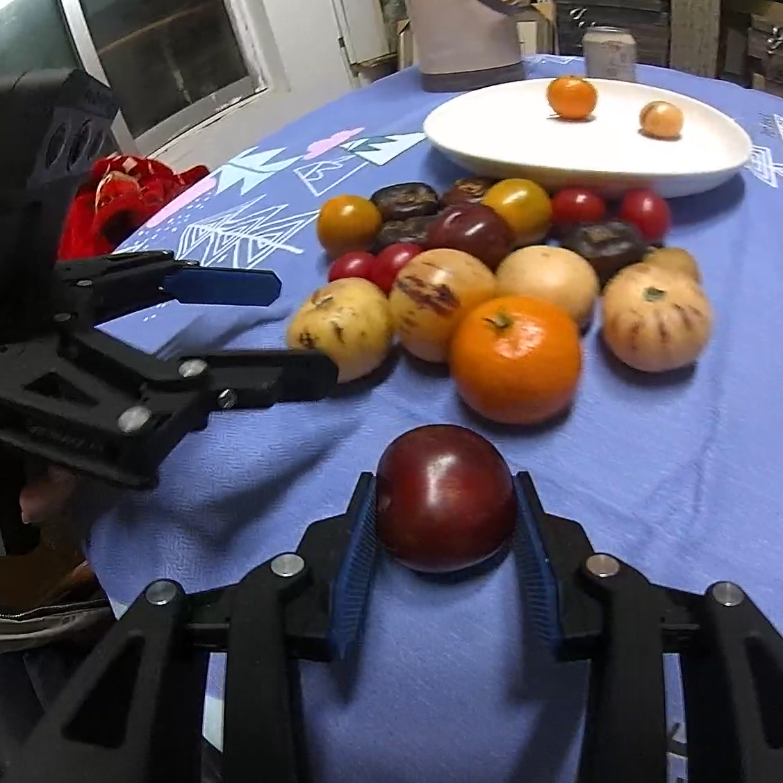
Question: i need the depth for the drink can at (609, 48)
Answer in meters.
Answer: 0.356 meters

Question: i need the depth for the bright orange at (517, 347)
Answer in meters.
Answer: 0.130 meters

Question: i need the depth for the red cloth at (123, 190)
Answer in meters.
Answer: 0.596 meters

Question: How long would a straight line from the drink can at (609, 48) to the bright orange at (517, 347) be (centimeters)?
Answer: 46.8 centimeters

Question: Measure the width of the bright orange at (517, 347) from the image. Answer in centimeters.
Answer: 4.4 centimeters

